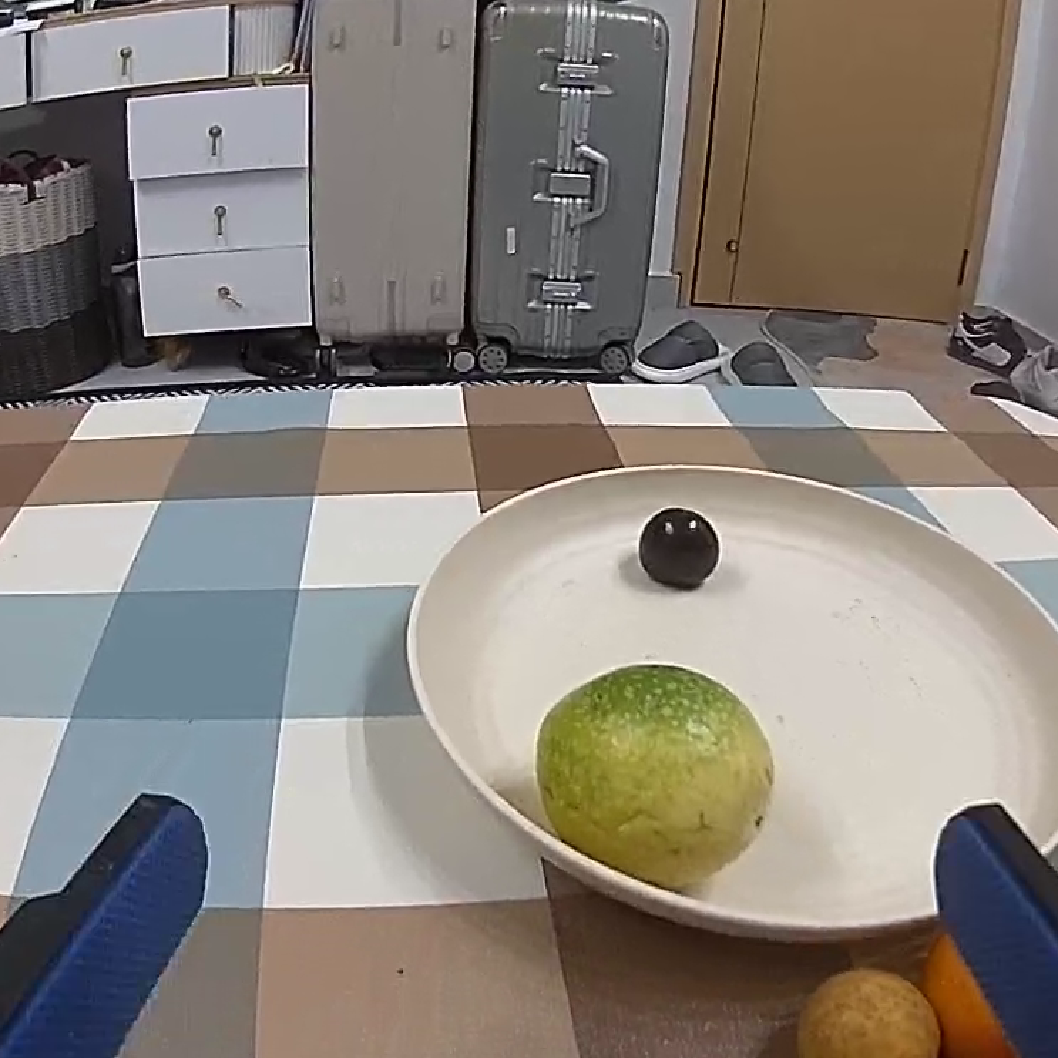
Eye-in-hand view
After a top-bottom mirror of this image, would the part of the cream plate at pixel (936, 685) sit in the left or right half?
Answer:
right
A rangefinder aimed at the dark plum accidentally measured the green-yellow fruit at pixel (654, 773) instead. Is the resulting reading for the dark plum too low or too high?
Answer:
too low
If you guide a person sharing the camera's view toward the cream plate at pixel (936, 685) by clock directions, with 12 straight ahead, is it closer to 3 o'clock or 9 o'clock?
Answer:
3 o'clock
